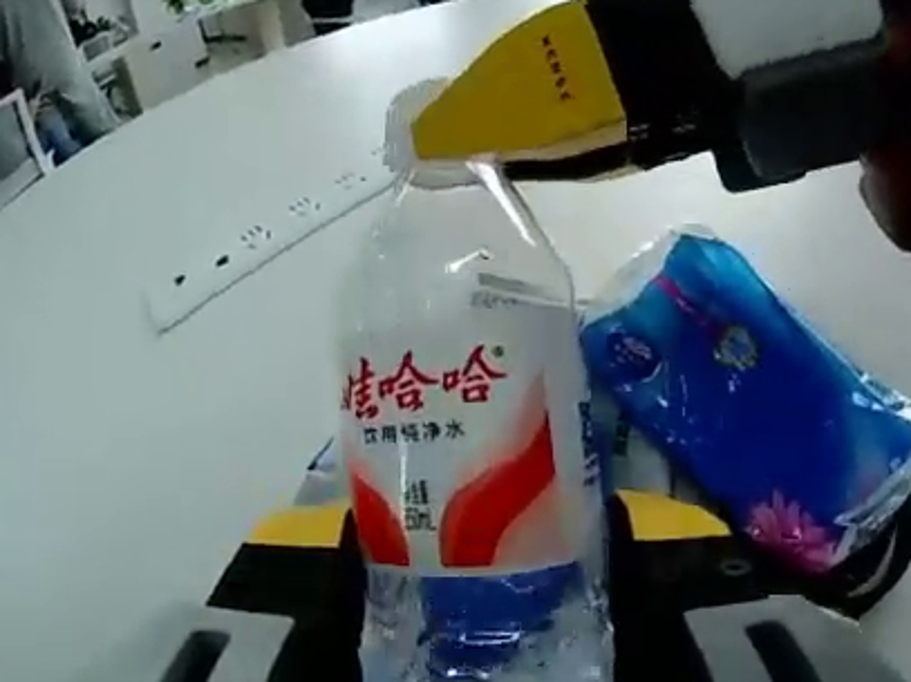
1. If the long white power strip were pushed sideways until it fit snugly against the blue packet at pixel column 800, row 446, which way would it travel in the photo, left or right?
right
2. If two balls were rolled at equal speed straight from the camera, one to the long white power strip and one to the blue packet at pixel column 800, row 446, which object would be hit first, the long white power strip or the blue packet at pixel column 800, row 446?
the blue packet
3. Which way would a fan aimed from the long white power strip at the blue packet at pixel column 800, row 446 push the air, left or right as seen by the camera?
right
